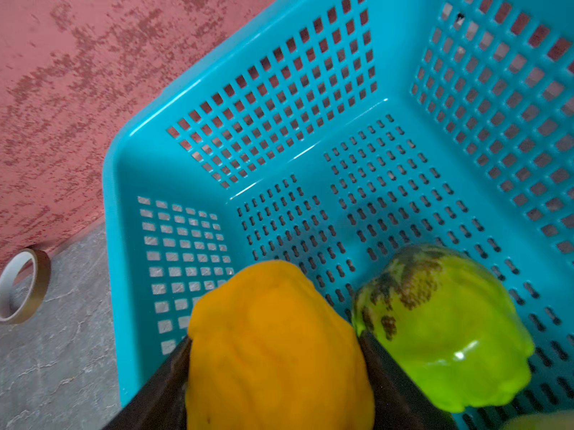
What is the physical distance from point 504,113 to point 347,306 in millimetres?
152

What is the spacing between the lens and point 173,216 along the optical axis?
0.19 meters

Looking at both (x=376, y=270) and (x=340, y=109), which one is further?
(x=340, y=109)

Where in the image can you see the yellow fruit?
[278, 357]

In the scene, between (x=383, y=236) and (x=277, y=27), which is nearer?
(x=277, y=27)

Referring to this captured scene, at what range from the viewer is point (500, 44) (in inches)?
5.41

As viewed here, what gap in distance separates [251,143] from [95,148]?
7.20 inches

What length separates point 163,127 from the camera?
176 mm

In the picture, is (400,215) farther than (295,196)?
No

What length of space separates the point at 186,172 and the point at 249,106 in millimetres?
76

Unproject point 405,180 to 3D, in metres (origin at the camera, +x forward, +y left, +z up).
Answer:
(0.202, -0.097, 0.027)

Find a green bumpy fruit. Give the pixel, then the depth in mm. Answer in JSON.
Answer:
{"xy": [445, 326], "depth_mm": 109}

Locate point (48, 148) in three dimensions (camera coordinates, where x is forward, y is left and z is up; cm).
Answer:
(22.9, 24.0, 6.3)

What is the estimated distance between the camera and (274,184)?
0.782 ft

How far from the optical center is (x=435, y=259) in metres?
0.12

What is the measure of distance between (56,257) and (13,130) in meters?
0.19

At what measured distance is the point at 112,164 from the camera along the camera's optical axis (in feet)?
0.54

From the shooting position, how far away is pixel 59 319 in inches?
11.29

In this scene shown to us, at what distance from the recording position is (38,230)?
12.23 inches
